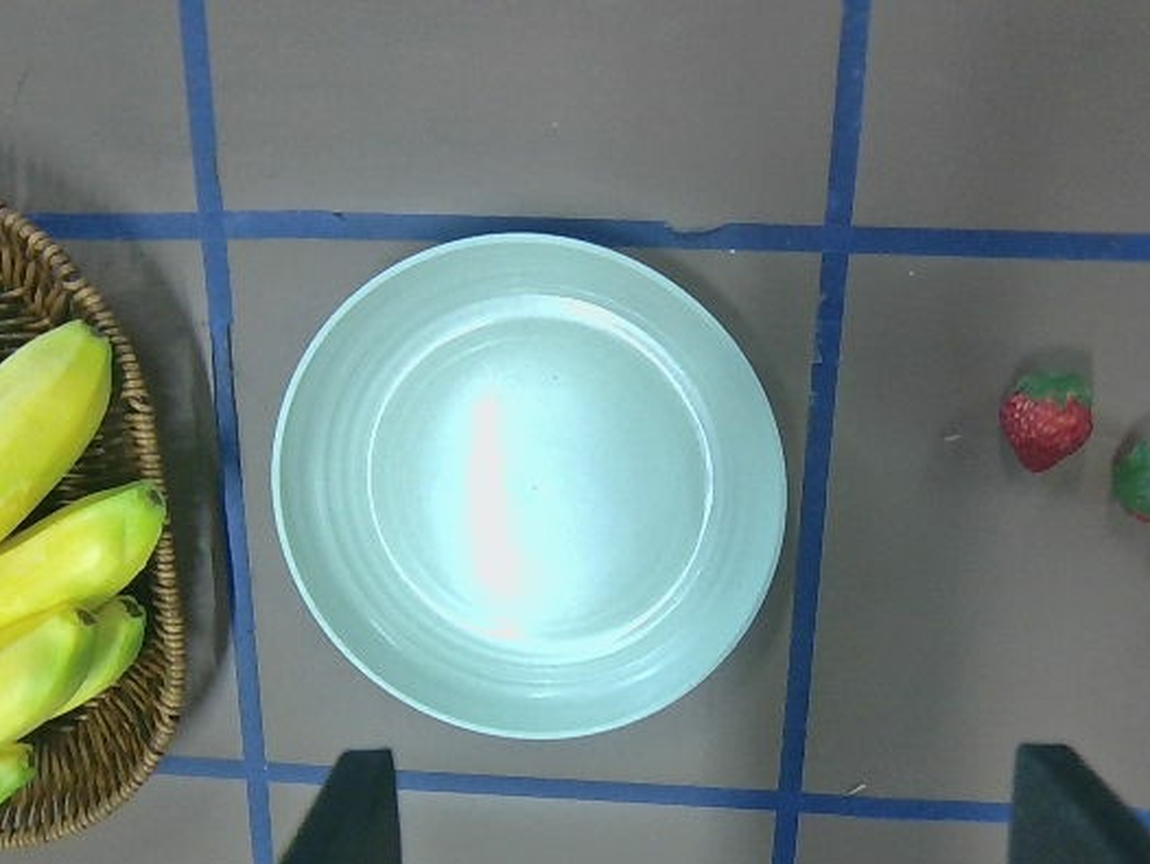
The camera's distance to the plate at 532,480 comes out to 407 millimetres.
Measured across, the plate at 532,480 comes to 195 millimetres.
